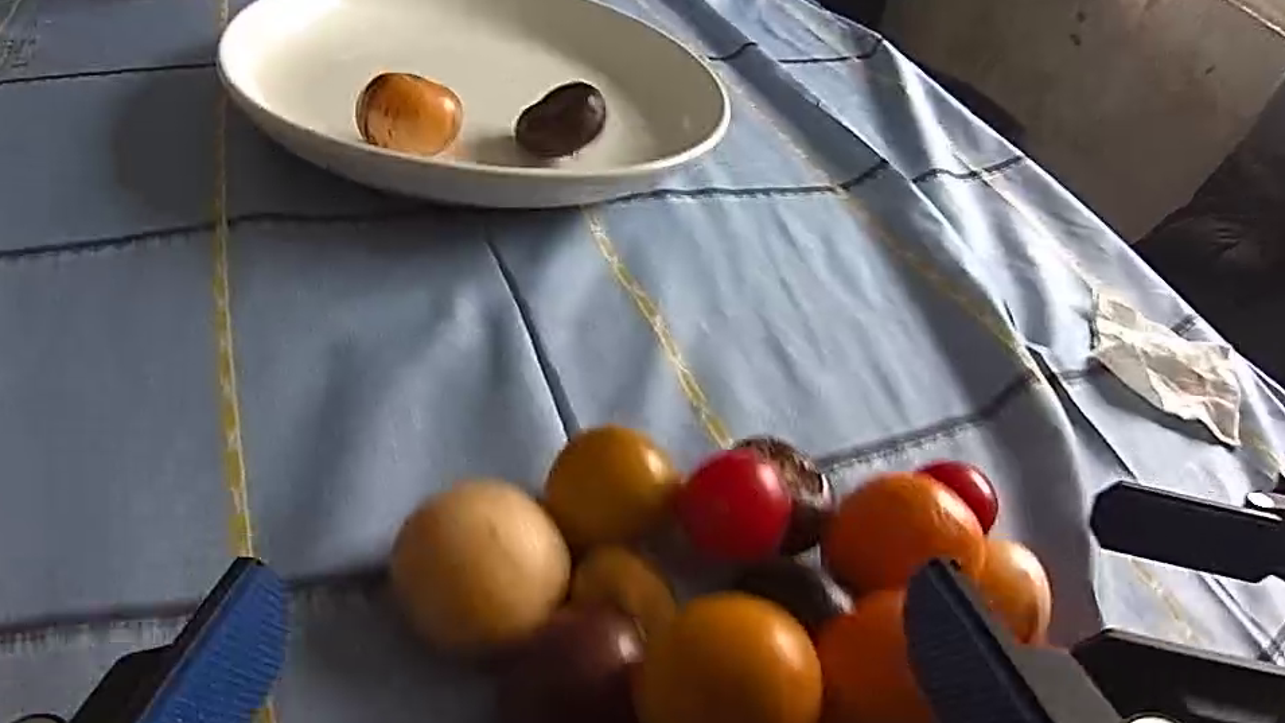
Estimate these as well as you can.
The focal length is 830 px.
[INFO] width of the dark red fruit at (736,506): 30 mm.
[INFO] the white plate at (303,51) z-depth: 403 mm.
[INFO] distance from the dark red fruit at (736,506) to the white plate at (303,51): 338 mm.
